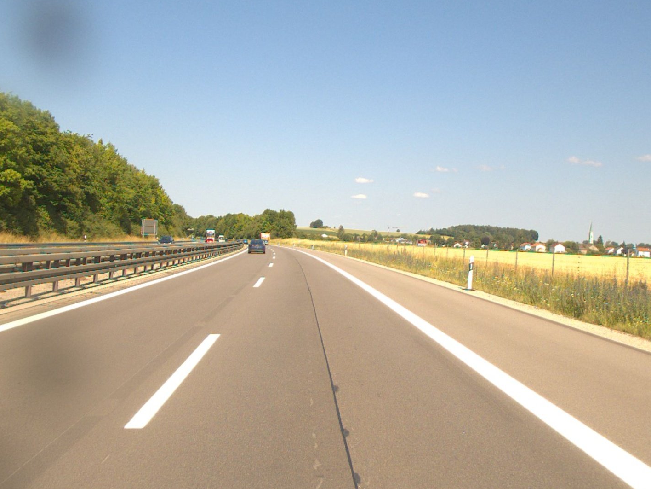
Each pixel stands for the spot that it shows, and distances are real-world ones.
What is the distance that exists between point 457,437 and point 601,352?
524cm

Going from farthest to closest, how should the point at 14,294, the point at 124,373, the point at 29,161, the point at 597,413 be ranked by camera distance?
the point at 29,161
the point at 14,294
the point at 124,373
the point at 597,413

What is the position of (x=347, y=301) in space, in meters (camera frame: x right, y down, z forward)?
(0.56, 1.34, 18.41)

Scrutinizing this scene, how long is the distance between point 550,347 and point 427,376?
10.4 feet

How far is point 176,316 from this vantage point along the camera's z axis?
1443 centimetres

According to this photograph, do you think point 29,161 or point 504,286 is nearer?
point 504,286

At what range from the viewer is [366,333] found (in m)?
12.2

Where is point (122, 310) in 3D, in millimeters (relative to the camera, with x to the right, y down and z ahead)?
(-4319, 1337, 15741)

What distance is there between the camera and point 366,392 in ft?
24.8

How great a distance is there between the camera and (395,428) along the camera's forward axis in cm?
606

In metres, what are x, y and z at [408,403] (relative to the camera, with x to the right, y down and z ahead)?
(0.78, 1.42, 6.98)

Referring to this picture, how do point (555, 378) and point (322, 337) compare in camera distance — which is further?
point (322, 337)

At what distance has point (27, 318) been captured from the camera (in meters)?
13.8

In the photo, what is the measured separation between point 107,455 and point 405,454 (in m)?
2.12

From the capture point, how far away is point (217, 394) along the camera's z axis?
7424 millimetres

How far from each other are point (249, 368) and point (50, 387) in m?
2.22

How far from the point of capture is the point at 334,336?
1172cm

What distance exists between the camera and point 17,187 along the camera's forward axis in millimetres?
64686

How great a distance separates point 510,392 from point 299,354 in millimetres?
3370

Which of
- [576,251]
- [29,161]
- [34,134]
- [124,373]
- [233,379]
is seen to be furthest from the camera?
[34,134]

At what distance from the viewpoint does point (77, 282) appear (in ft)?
70.7

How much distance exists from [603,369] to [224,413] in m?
4.92

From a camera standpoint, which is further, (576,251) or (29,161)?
(29,161)
